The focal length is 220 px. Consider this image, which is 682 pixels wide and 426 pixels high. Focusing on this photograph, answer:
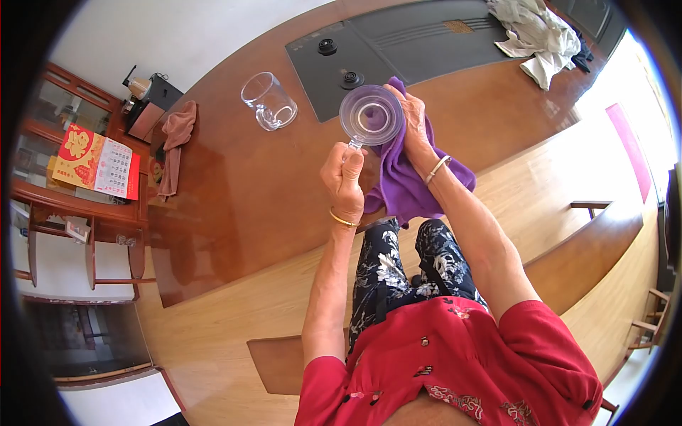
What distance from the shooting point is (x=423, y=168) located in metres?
0.315

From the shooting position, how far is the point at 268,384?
1.985ft

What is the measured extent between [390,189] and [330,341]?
0.848 feet

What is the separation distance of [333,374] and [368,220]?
10.37 inches

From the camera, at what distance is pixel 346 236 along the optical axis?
1.085ft

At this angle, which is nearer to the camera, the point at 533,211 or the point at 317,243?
the point at 317,243

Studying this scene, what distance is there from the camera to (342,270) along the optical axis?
0.344 m

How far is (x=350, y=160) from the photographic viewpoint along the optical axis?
271 mm

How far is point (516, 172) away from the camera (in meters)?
0.897

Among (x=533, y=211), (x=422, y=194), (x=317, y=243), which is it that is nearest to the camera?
(x=422, y=194)

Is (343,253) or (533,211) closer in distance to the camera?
(343,253)

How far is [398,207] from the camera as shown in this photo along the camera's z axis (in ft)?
1.111

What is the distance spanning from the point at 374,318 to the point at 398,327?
0.119 meters

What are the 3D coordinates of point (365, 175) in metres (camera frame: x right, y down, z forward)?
(0.038, -0.086, 0.450)

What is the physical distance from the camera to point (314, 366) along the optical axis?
0.261 m

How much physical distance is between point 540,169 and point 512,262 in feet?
3.559

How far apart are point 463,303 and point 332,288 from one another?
251 millimetres

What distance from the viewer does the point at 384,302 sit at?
0.482 metres

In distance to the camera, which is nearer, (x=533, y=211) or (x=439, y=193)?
(x=439, y=193)

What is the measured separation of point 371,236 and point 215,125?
1.898 ft

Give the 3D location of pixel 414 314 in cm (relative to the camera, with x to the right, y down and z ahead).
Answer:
(12.1, 17.7, 35.9)

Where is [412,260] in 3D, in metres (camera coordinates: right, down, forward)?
(0.293, 0.194, 0.948)

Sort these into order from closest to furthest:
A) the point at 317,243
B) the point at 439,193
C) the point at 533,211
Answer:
1. the point at 439,193
2. the point at 317,243
3. the point at 533,211
